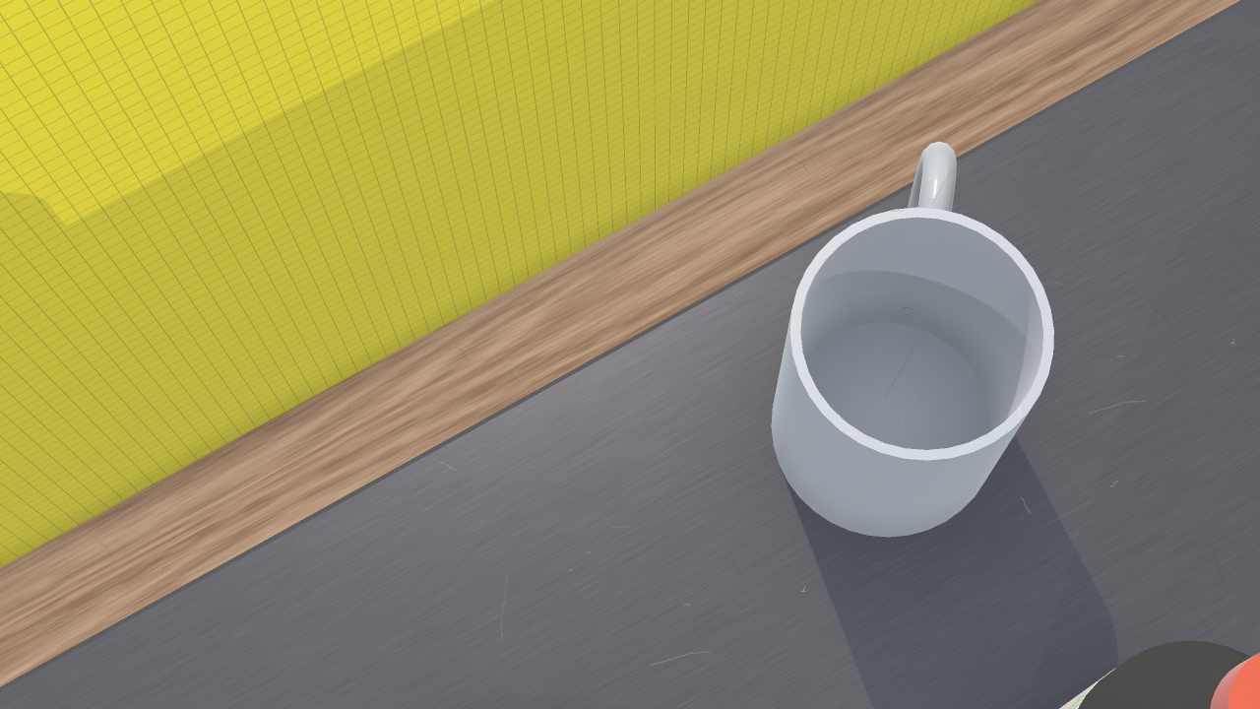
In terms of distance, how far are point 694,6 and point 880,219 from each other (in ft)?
2.172

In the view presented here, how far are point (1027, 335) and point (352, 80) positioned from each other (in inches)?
21.84

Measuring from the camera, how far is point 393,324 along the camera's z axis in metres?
1.503

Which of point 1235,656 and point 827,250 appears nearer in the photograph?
point 1235,656

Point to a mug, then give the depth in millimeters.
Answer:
[909,362], 744 millimeters

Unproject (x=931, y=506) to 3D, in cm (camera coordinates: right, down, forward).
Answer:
(9.3, 4.7, 69.3)

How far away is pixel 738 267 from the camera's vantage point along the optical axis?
1.570 m

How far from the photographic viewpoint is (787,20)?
1.388m

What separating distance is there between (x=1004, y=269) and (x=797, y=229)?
92.4cm

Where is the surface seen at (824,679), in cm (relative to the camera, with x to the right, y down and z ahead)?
(6.2, 10.4, 72.0)

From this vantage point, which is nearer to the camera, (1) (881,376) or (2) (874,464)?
(2) (874,464)

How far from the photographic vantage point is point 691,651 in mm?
723

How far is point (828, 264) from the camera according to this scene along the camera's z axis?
65.3 centimetres

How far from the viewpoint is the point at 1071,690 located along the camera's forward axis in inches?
28.27

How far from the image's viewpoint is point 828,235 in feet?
2.497

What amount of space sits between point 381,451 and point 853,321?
83.5 cm

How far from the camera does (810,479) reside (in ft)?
2.310

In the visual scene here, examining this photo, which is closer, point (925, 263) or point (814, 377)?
point (925, 263)
